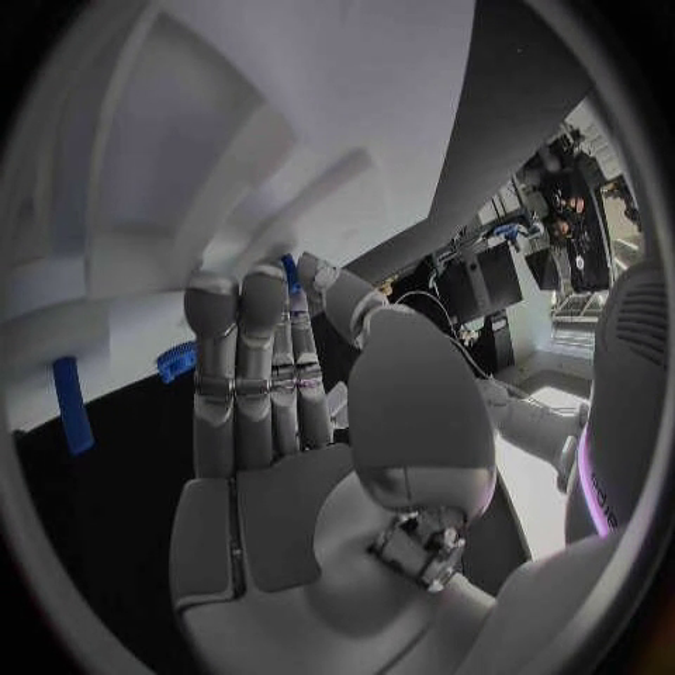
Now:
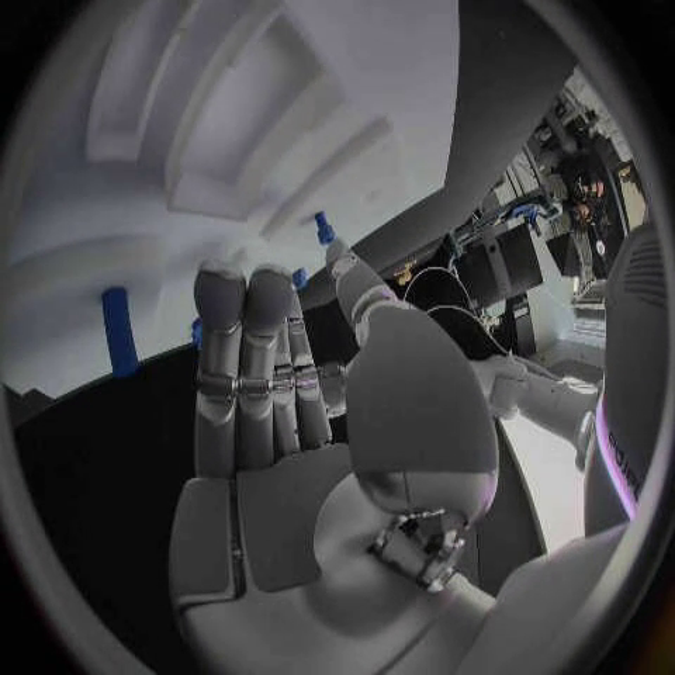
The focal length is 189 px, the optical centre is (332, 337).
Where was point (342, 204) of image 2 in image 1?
[313, 244]
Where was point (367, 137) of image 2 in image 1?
[341, 173]
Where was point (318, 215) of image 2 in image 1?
[284, 258]
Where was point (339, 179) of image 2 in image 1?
[307, 221]
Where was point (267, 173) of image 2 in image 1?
[216, 224]
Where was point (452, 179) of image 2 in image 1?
[437, 209]
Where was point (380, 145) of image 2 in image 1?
[357, 182]
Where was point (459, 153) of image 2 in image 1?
[447, 185]
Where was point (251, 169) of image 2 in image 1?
[193, 224]
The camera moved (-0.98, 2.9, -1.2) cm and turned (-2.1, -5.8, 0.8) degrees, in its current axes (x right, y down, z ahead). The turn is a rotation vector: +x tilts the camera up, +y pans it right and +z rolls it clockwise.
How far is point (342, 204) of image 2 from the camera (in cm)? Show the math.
Match in image 1: (313, 244)
Lens distortion: too large to triangulate
Depth by eye ≈ 14.3 cm
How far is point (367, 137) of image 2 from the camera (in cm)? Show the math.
Match in image 1: (341, 173)
Lens distortion: too large to triangulate
Depth by eye ≈ 8.6 cm
